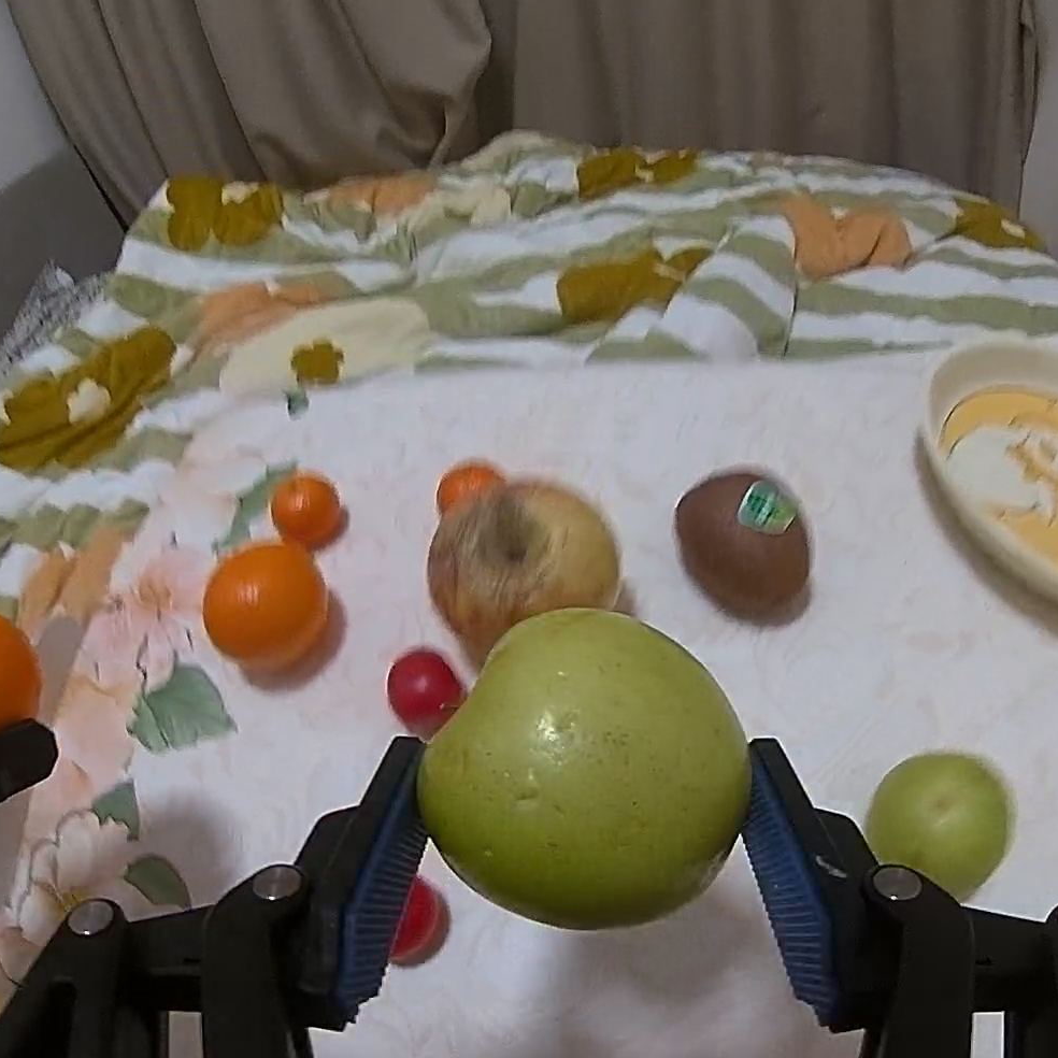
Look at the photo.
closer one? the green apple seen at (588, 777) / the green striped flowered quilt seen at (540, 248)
green apple
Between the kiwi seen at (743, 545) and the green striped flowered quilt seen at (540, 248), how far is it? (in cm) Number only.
74.6
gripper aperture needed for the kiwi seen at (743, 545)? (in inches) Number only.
2.0
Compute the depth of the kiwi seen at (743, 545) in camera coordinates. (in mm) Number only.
249
